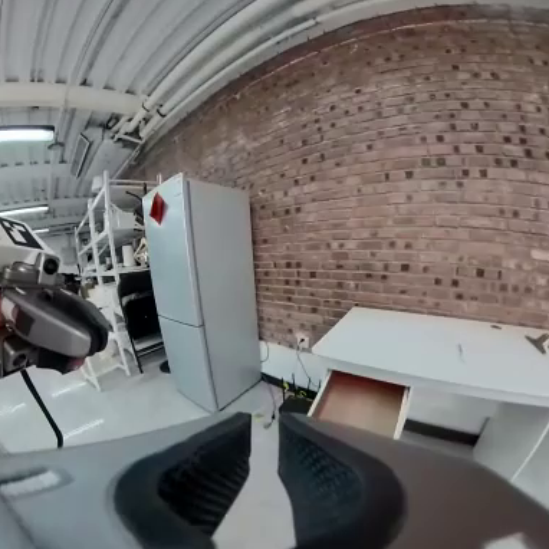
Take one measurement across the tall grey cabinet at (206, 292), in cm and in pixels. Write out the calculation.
Physical size ~ 71.7 cm
Edge pixels: (154, 296), (254, 289)
Apparent size = sqrt((254 - 154)**2 + (296 - 289)**2) = 100 px
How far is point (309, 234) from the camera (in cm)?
130.4
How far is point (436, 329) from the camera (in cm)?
78.6
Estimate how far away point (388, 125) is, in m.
0.836
